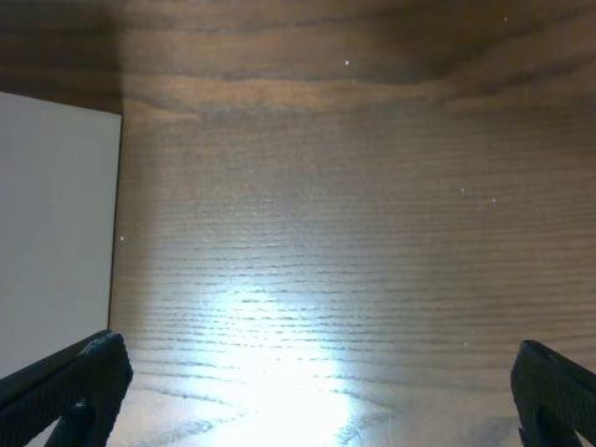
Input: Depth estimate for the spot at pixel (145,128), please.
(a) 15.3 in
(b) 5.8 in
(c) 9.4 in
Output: (c) 9.4 in
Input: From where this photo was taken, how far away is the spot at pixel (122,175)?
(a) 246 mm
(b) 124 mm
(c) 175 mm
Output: (a) 246 mm
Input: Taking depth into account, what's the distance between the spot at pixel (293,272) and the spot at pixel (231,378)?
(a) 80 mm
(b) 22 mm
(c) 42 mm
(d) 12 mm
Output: (a) 80 mm
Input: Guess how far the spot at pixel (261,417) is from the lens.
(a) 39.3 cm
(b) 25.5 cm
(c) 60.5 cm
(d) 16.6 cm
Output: (b) 25.5 cm
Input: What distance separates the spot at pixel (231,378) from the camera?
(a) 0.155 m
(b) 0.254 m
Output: (b) 0.254 m
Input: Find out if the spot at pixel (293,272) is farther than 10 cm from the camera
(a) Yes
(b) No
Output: (a) Yes
